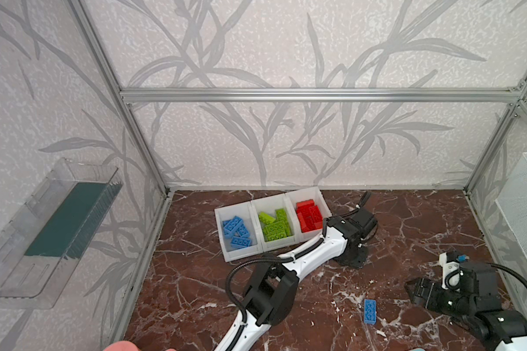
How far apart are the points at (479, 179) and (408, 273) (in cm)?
49.8
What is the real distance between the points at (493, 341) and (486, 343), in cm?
2.3
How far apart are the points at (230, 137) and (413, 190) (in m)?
0.70
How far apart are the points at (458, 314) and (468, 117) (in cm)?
68.9
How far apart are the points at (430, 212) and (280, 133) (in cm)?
60.7
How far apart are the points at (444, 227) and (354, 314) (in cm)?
46.6
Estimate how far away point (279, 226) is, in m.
1.07
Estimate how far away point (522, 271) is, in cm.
67.6
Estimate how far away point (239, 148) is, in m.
1.14
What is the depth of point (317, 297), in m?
0.95
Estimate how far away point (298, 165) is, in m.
1.20
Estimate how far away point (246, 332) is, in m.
0.65
